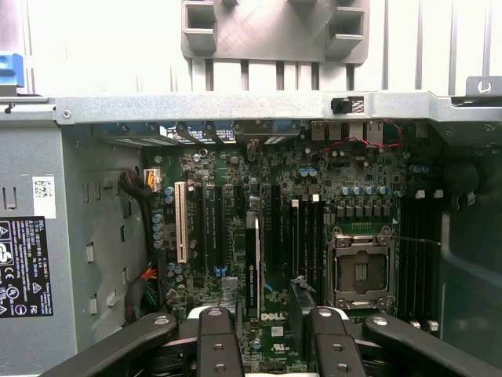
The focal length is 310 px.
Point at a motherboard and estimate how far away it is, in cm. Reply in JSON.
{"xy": [256, 216], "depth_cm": 28.5}
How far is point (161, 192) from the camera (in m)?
0.334
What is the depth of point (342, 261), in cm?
34.3
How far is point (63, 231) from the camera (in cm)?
19.1
